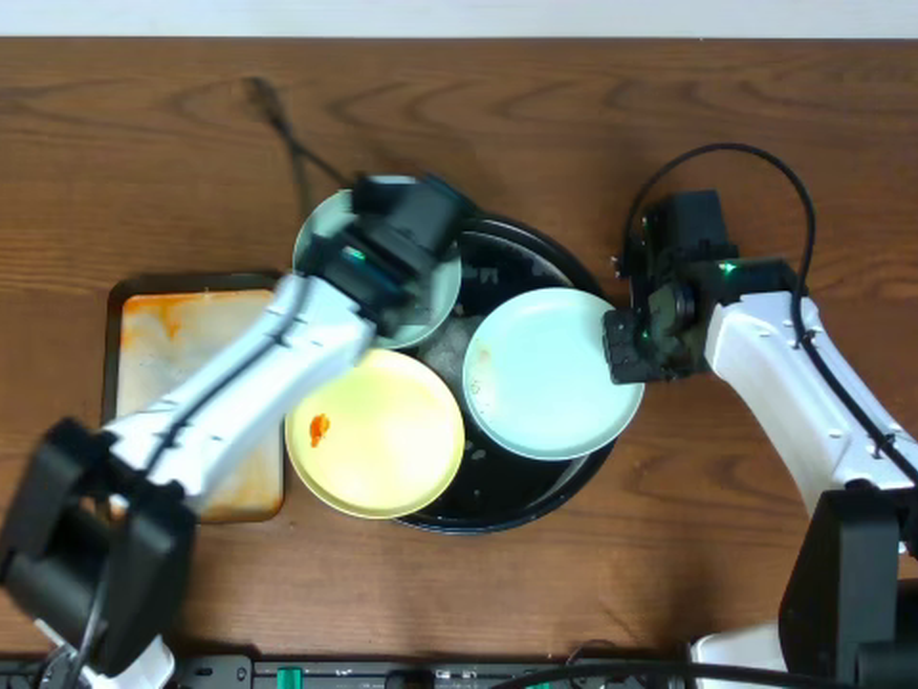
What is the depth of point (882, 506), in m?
0.43
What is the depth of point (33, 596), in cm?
46.9
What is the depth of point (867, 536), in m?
0.43
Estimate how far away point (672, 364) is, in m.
0.75
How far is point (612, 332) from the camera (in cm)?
79.2
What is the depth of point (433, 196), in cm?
61.8
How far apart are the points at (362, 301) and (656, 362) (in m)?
0.34
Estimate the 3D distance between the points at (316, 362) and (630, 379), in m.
0.38
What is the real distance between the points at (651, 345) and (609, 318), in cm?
6.0
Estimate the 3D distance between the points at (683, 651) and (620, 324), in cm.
28.1
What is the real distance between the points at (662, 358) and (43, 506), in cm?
52.1
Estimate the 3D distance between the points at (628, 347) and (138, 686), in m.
0.50
